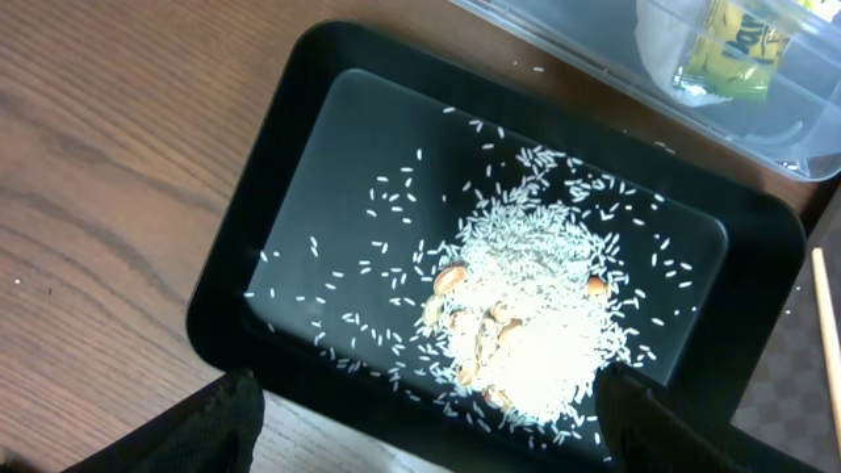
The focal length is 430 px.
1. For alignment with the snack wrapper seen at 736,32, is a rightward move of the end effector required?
yes
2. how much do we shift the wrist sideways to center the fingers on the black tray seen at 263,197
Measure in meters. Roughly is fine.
It comes to 0.09 m left.
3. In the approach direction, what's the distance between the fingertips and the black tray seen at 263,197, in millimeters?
153 mm.
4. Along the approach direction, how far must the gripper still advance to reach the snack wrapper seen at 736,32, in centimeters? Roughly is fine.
16 cm ahead.
